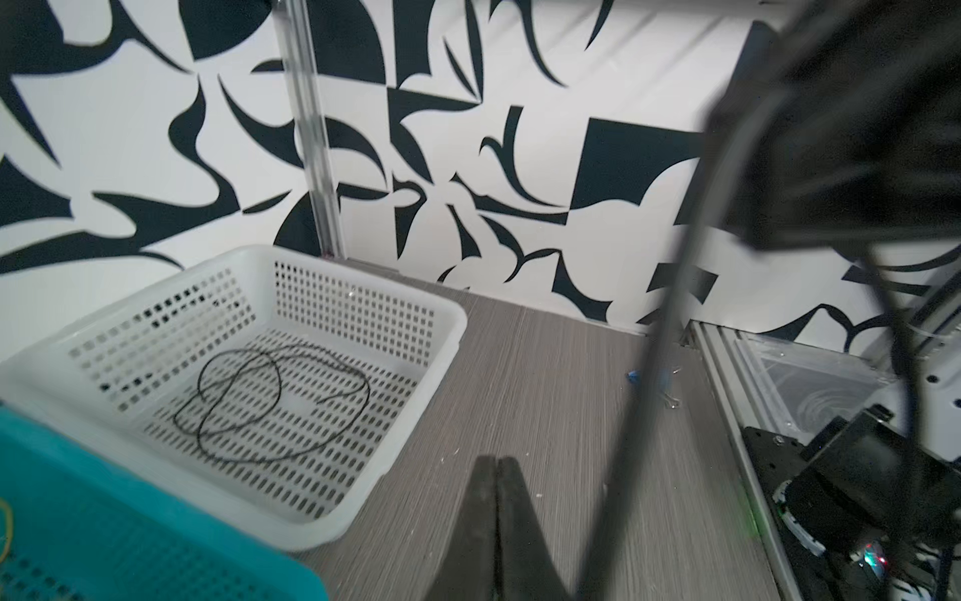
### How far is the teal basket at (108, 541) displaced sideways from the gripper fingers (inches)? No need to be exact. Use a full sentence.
Centering the tool tip on the teal basket at (108, 541) calls for a sideways translation of 11 inches left.

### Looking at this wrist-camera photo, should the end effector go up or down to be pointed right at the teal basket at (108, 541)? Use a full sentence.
To point straight at the teal basket at (108, 541), the robot's hand shifts in its camera picture down.

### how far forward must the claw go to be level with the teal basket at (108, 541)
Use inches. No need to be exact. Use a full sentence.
Along the tool axis, the teal basket at (108, 541) sits beyond the tool tip by 3 inches.

